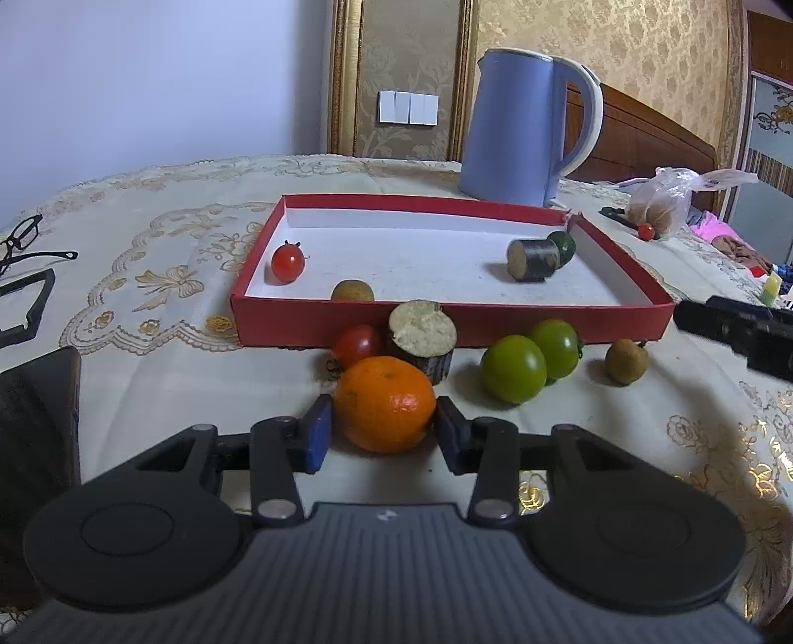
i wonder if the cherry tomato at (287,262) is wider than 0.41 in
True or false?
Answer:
true
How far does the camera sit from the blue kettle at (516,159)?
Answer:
about 17.6 in
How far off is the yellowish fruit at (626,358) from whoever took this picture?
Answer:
about 7.4 in
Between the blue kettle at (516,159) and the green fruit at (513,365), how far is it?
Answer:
about 14.9 in
